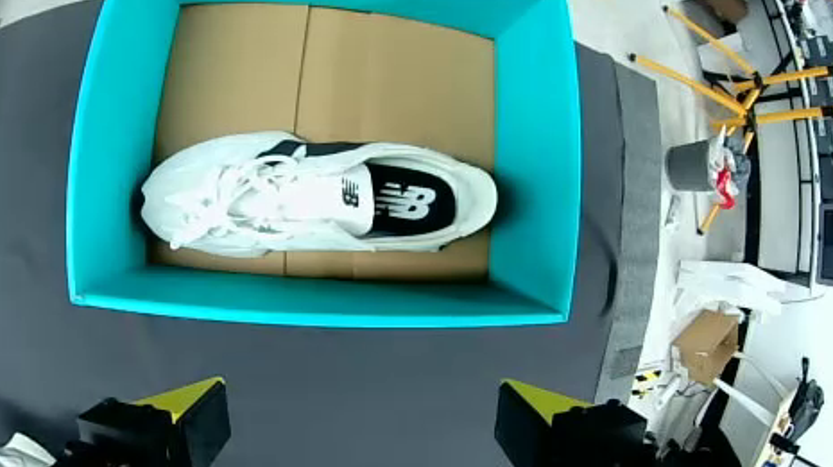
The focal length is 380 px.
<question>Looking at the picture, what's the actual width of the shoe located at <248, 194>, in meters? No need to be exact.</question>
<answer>It measures about 0.08 m.</answer>
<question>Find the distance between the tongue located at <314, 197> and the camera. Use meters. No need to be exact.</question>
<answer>Roughly 0.26 m from the viewpoint.</answer>
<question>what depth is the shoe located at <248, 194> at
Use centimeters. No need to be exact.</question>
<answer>Its depth is about 27 cm.</answer>
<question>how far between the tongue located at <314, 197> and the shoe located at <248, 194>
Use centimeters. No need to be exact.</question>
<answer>Roughly 5 cm in a straight line.</answer>
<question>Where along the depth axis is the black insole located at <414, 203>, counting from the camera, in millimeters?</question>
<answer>Maybe 318 mm.</answer>
